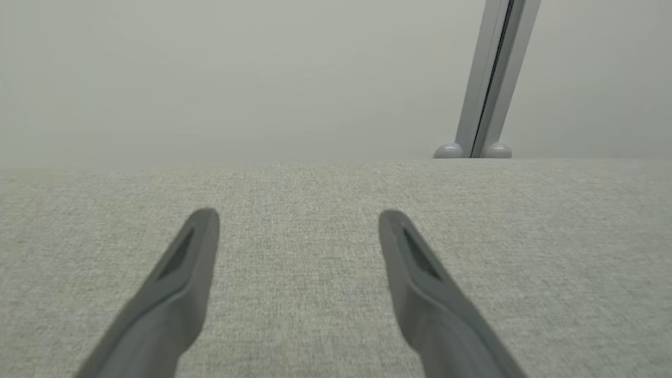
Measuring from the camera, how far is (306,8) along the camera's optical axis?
1.628ft

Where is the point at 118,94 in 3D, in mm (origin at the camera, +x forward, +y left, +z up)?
(527, 281, 121)

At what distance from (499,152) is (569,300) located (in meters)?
0.47

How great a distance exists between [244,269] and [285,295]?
2.5 cm

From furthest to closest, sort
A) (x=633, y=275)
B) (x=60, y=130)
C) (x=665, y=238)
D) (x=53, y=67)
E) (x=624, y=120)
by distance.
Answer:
(x=624, y=120) → (x=60, y=130) → (x=53, y=67) → (x=665, y=238) → (x=633, y=275)

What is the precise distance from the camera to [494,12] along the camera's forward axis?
52.2 cm

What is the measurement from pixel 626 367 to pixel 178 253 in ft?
0.49

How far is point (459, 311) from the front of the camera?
7.6 centimetres

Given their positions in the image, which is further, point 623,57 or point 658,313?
point 623,57

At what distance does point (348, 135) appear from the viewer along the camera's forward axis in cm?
58.6

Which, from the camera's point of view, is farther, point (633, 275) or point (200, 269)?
point (633, 275)

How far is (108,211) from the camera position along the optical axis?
0.723ft

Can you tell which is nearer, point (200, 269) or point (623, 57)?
point (200, 269)

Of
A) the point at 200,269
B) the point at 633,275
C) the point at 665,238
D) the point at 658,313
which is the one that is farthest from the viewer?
the point at 665,238

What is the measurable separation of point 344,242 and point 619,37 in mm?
547

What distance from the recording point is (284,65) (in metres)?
0.53

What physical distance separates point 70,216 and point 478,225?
8.44 inches

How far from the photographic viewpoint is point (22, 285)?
0.539 feet

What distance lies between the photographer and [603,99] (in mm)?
593

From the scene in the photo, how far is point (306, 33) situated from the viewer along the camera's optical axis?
1.675ft

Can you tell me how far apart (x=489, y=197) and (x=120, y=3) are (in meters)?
0.46

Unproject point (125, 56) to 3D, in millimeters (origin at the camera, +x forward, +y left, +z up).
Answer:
(504, 259, 164)

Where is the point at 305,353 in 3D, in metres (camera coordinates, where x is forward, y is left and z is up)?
(0.142, 0.010, -0.057)
